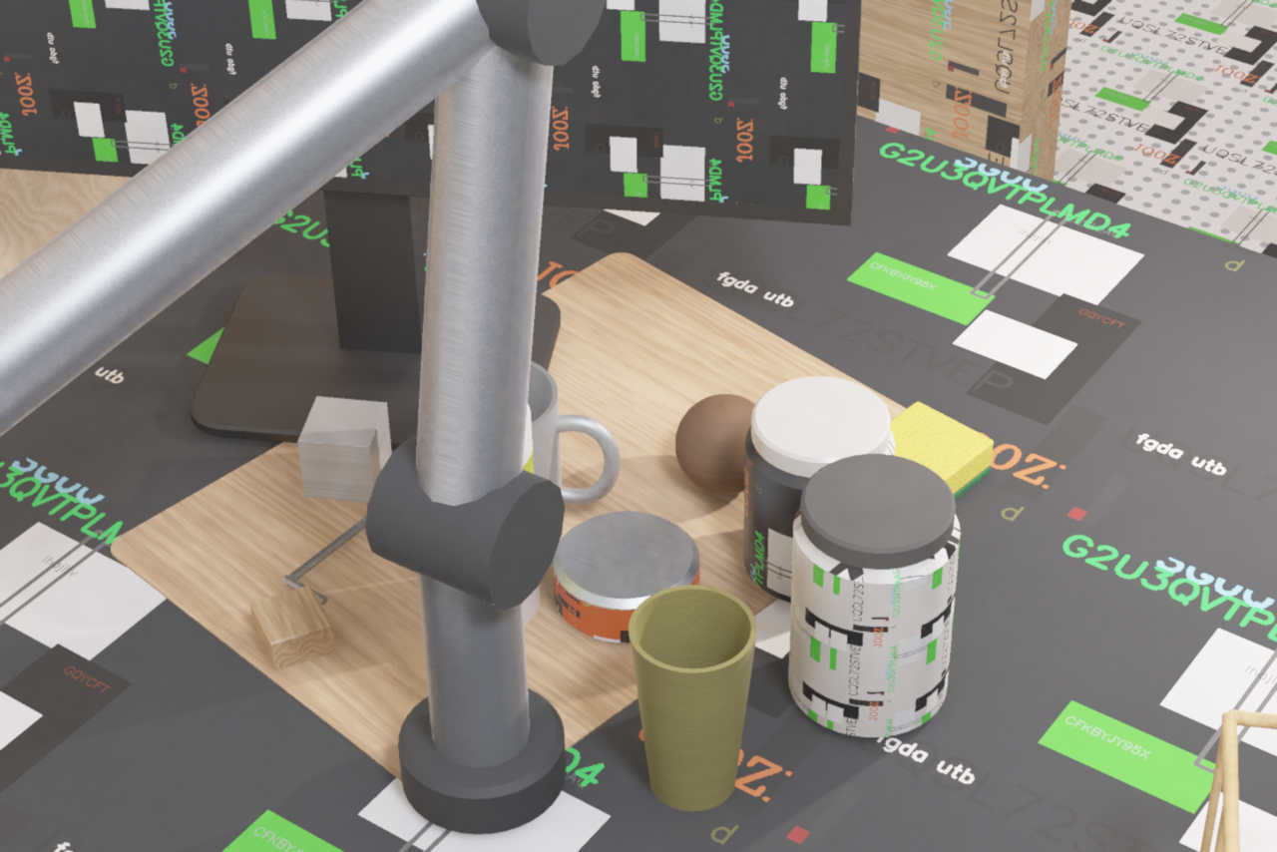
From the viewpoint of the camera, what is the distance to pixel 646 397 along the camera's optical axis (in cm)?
166.1

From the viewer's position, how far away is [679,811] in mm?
1380

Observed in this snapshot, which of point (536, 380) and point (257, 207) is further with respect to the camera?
point (536, 380)

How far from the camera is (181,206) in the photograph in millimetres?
1089

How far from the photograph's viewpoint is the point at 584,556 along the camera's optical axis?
1.488 metres

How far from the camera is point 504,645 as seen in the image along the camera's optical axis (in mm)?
1311

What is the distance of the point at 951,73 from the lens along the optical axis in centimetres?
314.3

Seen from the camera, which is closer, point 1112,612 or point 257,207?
point 257,207

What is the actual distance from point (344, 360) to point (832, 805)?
19.13 inches

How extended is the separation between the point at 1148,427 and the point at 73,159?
0.697 m

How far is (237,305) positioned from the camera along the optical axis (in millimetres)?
1729

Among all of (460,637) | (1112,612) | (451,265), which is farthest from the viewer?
(1112,612)

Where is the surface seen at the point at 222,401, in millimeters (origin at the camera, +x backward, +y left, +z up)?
(-1647, 265, 16)

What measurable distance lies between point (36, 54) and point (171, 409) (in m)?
0.243

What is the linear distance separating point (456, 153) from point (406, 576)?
425 millimetres

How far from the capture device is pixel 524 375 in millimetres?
1232

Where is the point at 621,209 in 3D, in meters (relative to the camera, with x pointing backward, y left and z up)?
(-1.579, 0.011, 0.133)

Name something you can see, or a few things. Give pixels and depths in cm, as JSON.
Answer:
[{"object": "block", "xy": [292, 628], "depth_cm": 146.2}, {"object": "ball", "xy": [715, 443], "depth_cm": 154.3}]
